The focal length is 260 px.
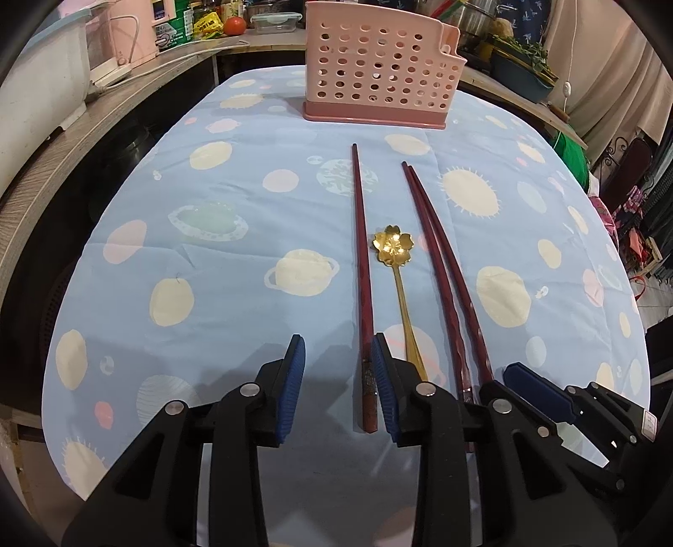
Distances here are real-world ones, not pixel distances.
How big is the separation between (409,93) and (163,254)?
0.291m

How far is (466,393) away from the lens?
0.123m

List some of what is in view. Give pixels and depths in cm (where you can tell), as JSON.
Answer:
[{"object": "blue spotted table", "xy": [236, 295], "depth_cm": 14.6}, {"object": "cluttered shelf", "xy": [128, 89]}, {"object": "pink basket", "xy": [374, 67], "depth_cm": 20.5}, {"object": "single chopstick", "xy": [362, 269], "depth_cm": 16.0}, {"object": "gold spoon", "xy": [393, 248], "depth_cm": 16.5}]

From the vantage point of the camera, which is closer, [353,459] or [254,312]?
[353,459]

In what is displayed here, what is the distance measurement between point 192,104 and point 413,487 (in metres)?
0.724

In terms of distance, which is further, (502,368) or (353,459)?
(502,368)

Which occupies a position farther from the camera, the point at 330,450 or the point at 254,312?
the point at 254,312

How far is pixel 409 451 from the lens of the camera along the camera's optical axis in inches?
4.33

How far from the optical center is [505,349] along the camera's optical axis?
0.465 ft

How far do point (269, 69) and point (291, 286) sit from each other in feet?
1.542

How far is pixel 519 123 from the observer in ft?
1.275

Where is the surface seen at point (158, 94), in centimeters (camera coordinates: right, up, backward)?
(-34.3, 34.2, -31.6)

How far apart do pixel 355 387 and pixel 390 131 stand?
0.260 m

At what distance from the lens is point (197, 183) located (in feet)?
0.630

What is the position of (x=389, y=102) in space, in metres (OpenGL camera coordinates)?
(0.059, 0.194, -0.244)

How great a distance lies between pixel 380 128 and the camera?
257 millimetres

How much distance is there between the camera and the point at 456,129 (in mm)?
282

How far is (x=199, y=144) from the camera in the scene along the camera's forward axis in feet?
0.732
